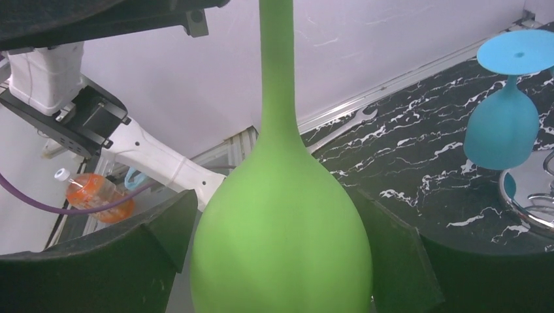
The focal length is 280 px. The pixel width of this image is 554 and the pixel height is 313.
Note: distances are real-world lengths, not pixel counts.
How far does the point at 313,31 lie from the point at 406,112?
0.913 ft

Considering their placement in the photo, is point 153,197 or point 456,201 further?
point 153,197

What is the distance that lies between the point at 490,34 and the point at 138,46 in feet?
2.837

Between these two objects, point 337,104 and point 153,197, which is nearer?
point 337,104

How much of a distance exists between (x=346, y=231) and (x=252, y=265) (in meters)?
0.034

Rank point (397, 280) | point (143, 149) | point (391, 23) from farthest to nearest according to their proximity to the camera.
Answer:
point (391, 23) → point (143, 149) → point (397, 280)

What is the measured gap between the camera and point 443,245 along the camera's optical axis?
0.066 m

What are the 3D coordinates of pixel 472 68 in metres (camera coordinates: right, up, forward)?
(0.438, 0.205, 0.629)

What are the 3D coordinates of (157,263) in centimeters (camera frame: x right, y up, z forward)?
(-4.2, -3.6, 9.8)

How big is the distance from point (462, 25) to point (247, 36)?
1.771 ft

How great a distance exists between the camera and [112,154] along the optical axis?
1.365 ft

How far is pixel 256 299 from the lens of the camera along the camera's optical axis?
8.5 cm

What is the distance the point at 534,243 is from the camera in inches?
15.50

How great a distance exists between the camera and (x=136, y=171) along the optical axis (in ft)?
2.633

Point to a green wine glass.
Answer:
(281,241)

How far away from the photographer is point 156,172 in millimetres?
440

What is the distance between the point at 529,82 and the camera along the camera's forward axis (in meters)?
0.551

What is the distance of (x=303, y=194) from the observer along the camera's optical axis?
0.094m
